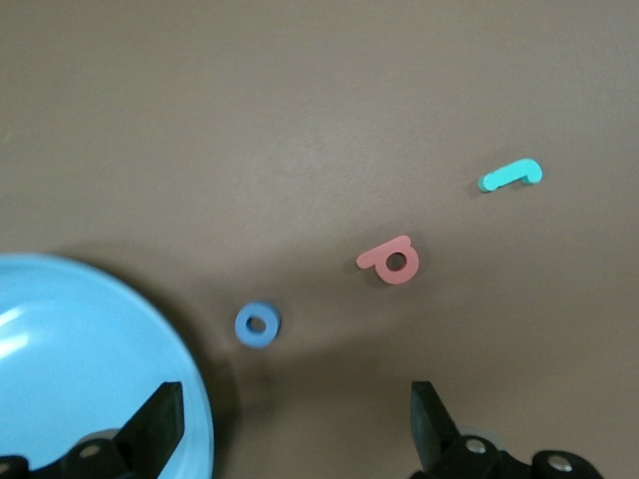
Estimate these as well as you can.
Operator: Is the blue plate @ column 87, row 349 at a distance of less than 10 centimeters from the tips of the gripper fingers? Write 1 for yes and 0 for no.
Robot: 0
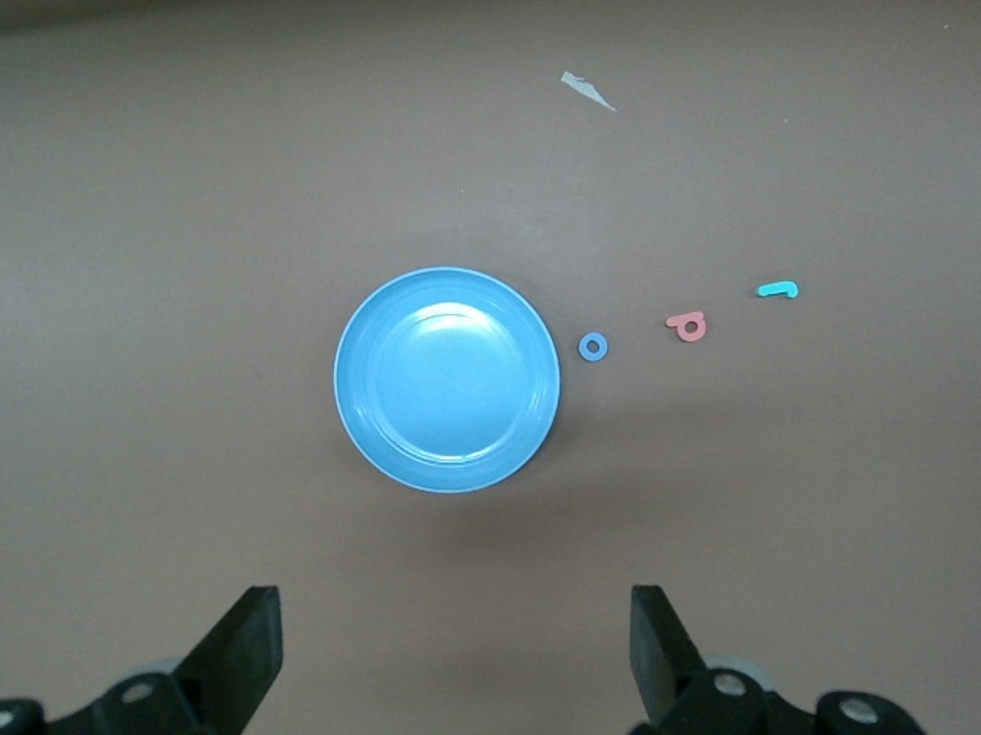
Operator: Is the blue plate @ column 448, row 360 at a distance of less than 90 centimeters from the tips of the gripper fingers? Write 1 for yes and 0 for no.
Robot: 1
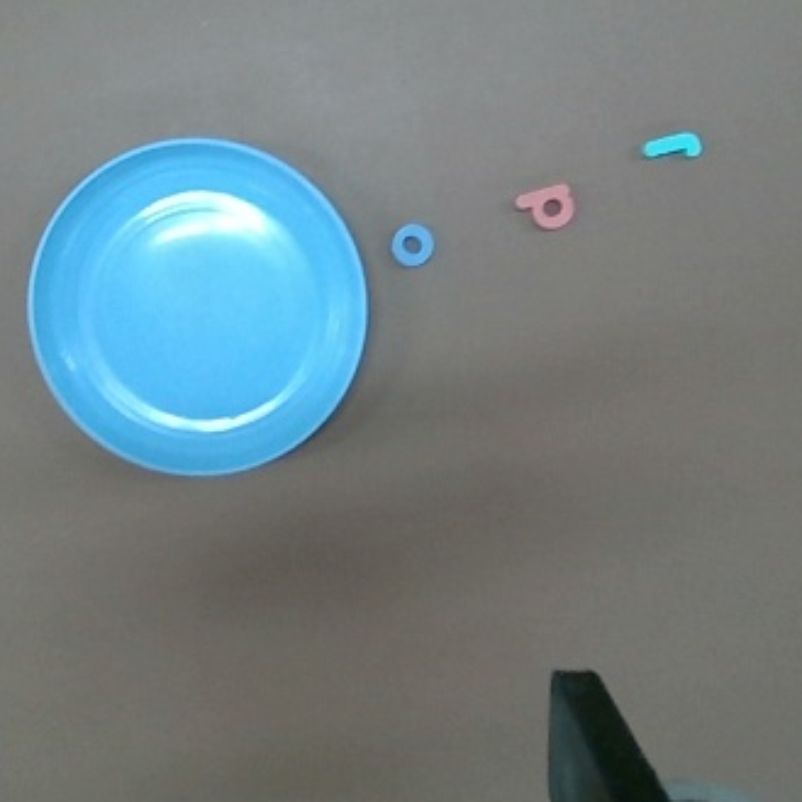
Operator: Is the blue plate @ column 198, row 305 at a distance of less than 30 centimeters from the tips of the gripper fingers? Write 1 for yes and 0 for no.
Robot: 0
